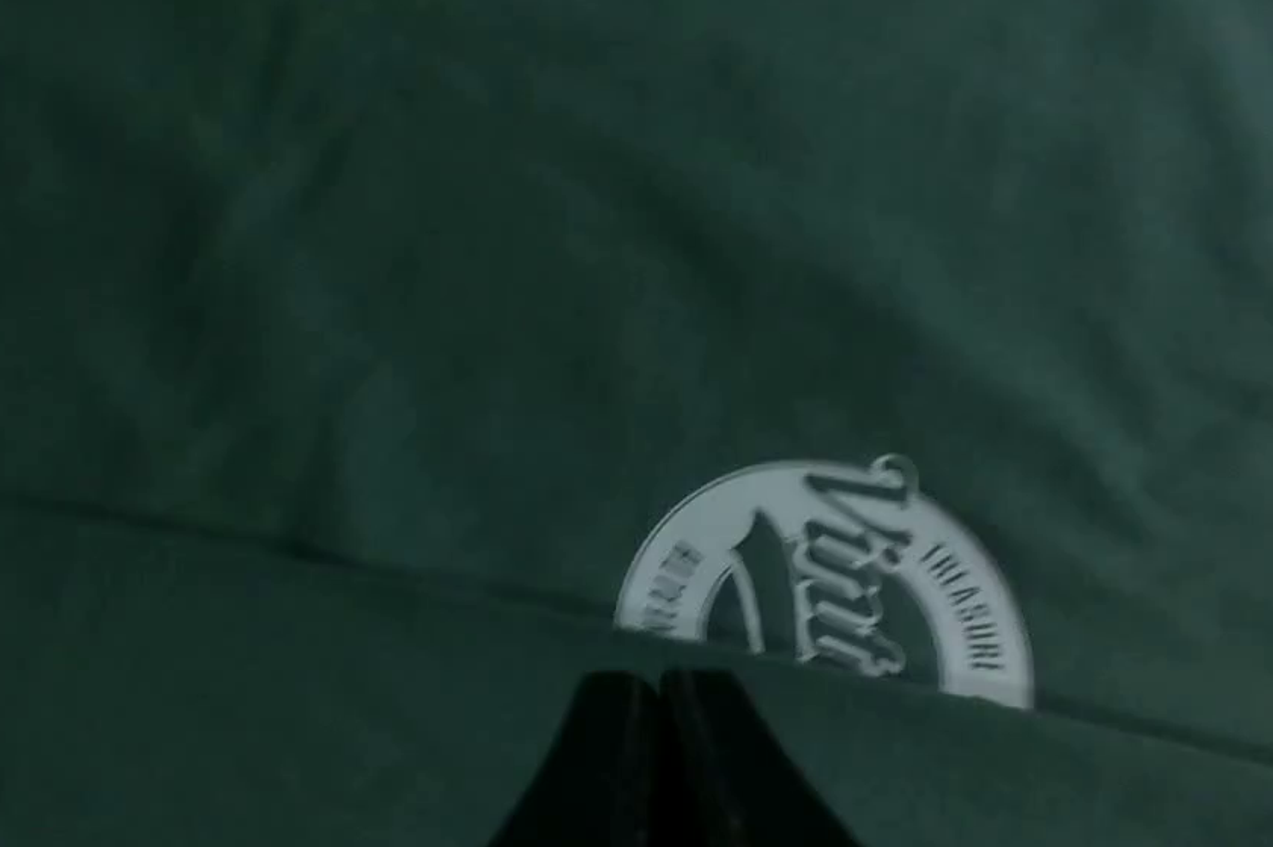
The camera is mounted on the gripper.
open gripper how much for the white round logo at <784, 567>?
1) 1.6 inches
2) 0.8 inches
1)

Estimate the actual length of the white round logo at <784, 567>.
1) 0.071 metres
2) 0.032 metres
1)

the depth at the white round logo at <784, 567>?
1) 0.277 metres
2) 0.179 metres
1)

